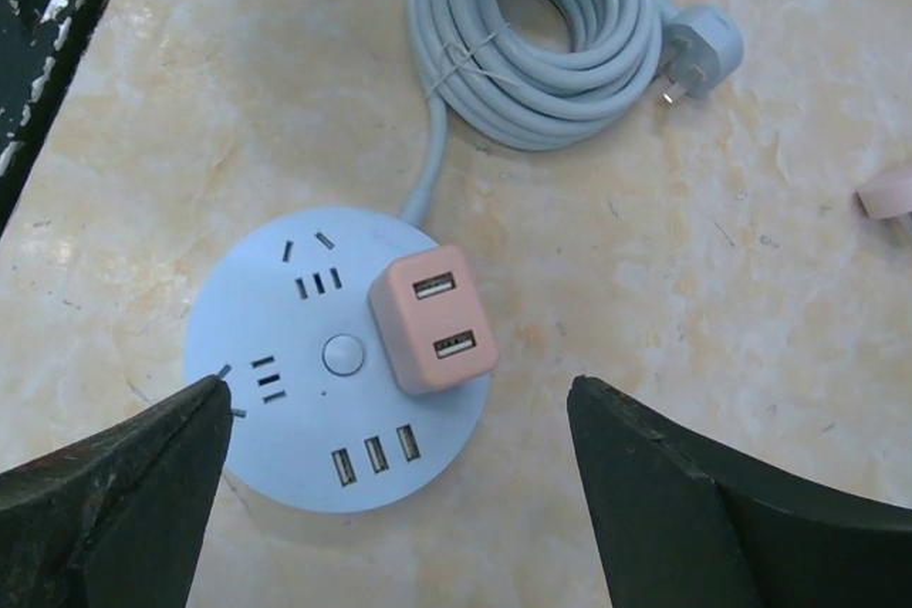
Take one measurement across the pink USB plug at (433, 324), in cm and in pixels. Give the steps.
Actual size ≈ 3.9 cm
Edges: (409, 256), (454, 385)
Size in pixels = √((454 − 409)² + (385 − 256)²) = 137 px
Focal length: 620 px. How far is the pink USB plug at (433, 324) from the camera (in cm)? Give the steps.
Distance = focal length × actual size / size in pixels = 620 × 3.9 / 137 = 17.6 cm
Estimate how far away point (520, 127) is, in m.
0.248
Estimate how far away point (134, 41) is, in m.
0.245
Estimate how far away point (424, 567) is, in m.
0.239
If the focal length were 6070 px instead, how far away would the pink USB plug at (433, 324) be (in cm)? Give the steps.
Distance = focal length × actual size / size in pixels = 6070 × 3.9 / 137 = 172.8 cm
